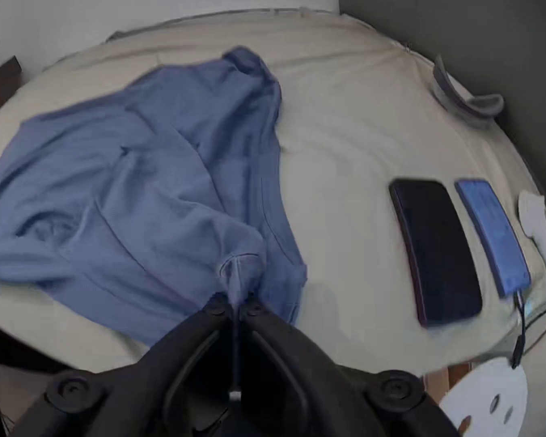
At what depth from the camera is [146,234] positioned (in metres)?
0.175

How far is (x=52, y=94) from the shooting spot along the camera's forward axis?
1.405ft

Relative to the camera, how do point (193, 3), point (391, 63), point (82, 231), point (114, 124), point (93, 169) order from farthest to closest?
1. point (193, 3)
2. point (391, 63)
3. point (114, 124)
4. point (93, 169)
5. point (82, 231)

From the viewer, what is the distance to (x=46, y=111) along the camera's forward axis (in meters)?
0.364

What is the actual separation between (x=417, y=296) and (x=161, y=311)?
0.692 feet

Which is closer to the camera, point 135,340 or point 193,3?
point 135,340

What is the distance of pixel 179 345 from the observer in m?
0.067

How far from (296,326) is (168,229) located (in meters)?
0.128

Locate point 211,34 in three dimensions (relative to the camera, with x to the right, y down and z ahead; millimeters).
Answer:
(-175, -595, 565)

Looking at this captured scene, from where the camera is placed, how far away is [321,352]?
0.070m

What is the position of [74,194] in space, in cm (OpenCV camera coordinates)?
(-22.8, -2.4, 19.7)

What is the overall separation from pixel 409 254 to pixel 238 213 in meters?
0.163

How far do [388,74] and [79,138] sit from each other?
0.621m

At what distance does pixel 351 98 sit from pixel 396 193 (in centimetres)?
19.7

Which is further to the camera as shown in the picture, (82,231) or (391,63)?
(391,63)

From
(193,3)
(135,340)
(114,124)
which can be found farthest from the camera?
(193,3)

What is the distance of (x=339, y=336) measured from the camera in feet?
0.520

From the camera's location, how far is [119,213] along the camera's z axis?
187mm

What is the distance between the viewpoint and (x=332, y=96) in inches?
13.09

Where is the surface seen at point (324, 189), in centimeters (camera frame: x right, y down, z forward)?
(5.4, -2.9, 23.2)

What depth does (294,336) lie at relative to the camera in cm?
7.8

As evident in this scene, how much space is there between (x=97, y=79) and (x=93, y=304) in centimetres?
62.9

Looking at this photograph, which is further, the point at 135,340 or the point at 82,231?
the point at 82,231
